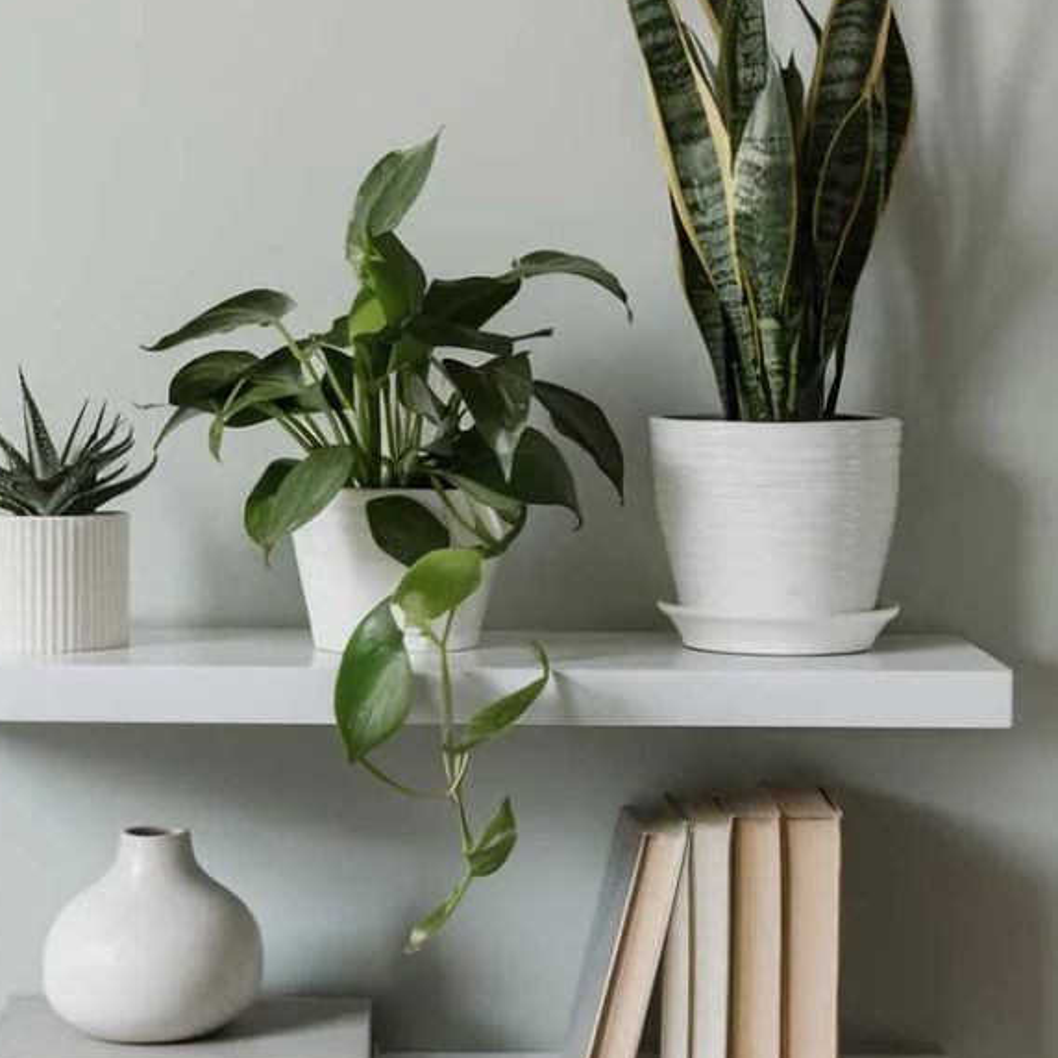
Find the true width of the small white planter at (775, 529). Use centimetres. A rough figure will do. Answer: Roughly 18 centimetres
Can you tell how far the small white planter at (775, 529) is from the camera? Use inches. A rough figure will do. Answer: Roughly 75 inches
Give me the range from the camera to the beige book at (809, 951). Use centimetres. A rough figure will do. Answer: Roughly 195 centimetres
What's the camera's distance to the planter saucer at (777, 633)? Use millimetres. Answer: Roughly 1926 millimetres
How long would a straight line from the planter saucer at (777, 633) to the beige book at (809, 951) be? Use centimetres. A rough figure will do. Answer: Roughly 20 centimetres
